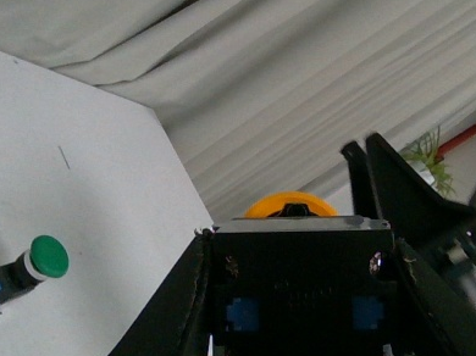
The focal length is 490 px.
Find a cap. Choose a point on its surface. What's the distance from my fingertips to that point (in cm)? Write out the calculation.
Where the fingertips would meet: pixel (292, 237), depth ≈ 10.2 cm
Cap: pixel (49, 259), depth ≈ 39.7 cm
Forward = object depth − fingertip depth = 39.7 − 10.2 = 29.5 cm
Right of the fingertips ≈ -17.3 cm
Down from the fingertips ≈ 8.1 cm
Distance = √(forward² + right² + down²) = √(29.5² + (-17.3)² + 8.1²) = 35.1 cm
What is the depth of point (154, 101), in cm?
93.6
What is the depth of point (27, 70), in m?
0.672
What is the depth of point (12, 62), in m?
0.648
